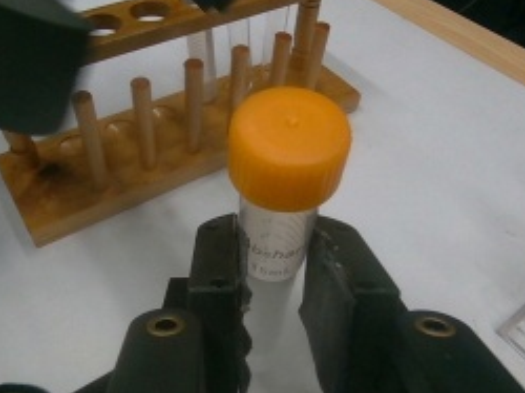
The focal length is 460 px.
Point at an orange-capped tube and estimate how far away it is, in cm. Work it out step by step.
Pixel: (288, 129)
Endpoints: (236, 184), (337, 184)
Span in pixels = 337 - 236 = 101 px
True span ≈ 1.5 cm
Depth = focal length * true span / span in pixels = 460 * 1.5 / 101 = 6.8 cm
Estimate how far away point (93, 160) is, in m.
0.239
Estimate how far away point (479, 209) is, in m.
0.280
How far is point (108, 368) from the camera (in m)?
0.208
